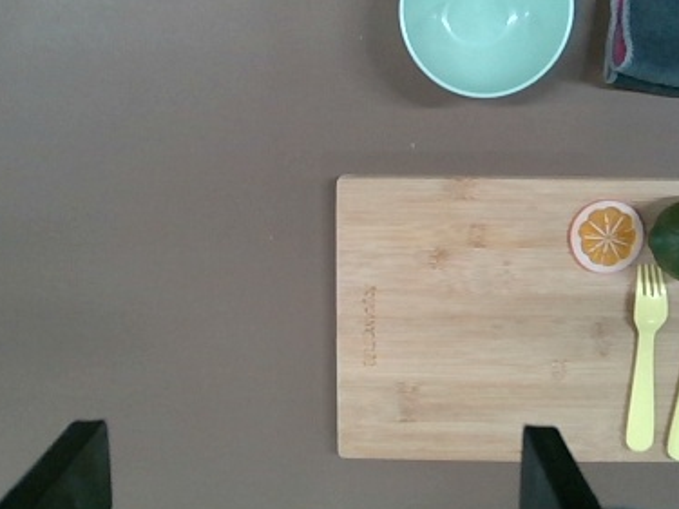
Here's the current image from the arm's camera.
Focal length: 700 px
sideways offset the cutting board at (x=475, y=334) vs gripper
0.101 m to the right
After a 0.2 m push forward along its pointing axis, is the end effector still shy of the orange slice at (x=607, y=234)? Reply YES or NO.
YES
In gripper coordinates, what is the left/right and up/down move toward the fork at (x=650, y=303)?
0.236 m to the right, then 0.075 m down
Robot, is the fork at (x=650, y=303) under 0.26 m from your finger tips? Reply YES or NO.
NO
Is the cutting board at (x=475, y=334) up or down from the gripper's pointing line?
down
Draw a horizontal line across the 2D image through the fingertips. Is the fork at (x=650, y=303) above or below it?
above
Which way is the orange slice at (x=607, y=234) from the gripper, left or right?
right
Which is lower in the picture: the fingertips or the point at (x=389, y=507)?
the point at (x=389, y=507)
